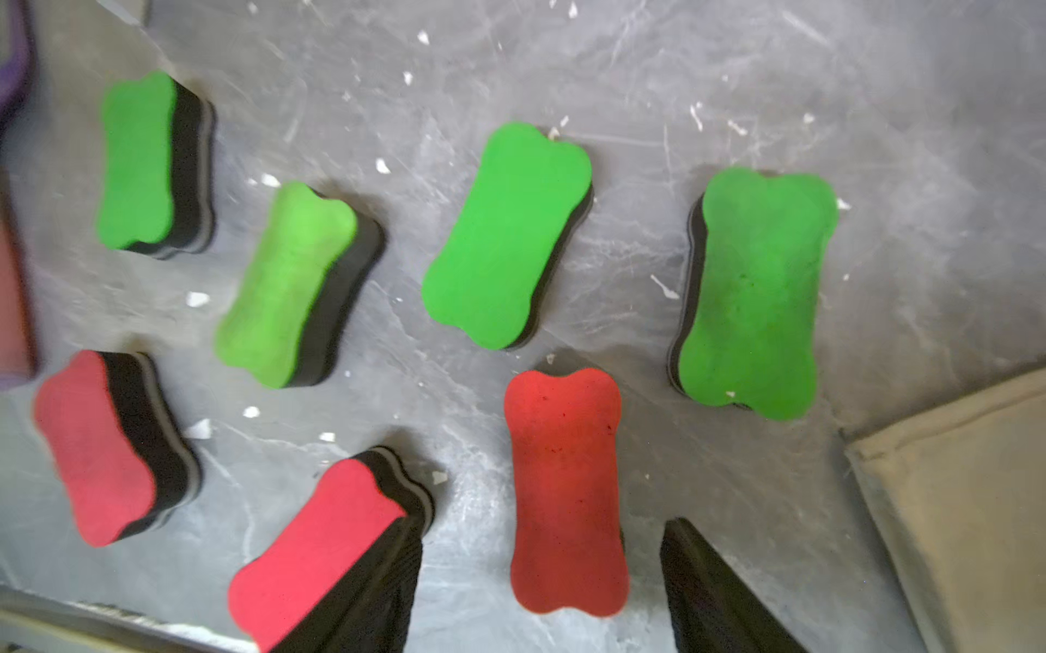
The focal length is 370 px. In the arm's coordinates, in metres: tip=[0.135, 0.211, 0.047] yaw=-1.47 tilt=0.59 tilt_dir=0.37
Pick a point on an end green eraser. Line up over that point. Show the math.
End green eraser: pixel (321, 246)
Going straight down, the gripper lands at: (548, 507)
Error right in the image: about -0.084 m
Error up in the image: about 0.082 m
Image right, in the arm's axes = (cos(yaw), sin(yaw)) = (cos(-1.47), sin(-1.47)) = (0.101, -0.995)
Image up, in the arm's axes = (-sin(yaw), cos(yaw)) = (0.995, 0.101)
Move = error right * image right + error up * image up = -0.084 * (0.101, -0.995) + 0.082 * (0.995, 0.101) = (0.073, 0.092) m
New position = tip + move = (0.135, 0.211) + (0.073, 0.092) = (0.208, 0.303) m
Length of the move = sqrt(0.073^2 + 0.092^2) = 0.117 m
Lined up already (within 0.02 m)? 0.117 >= 0.02, so no
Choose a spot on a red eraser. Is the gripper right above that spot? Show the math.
Red eraser: pixel (561, 413)
Going straight down, the gripper lands at: (548, 507)
Error right in the image: about 0.004 m
Error up in the image: about 0.028 m
Image right, in the arm's axes = (cos(yaw), sin(yaw)) = (cos(-1.47), sin(-1.47)) = (0.101, -0.995)
Image up, in the arm's axes = (-sin(yaw), cos(yaw)) = (0.995, 0.101)
Move = error right * image right + error up * image up = 0.004 * (0.101, -0.995) + 0.028 * (0.995, 0.101) = (0.028, -0.001) m
New position = tip + move = (0.135, 0.211) + (0.028, -0.001) = (0.163, 0.210) m
Length of the move = sqrt(0.028^2 + (-0.001)^2) = 0.028 m
Lined up (within 0.02 m)? 0.028 >= 0.02, so no
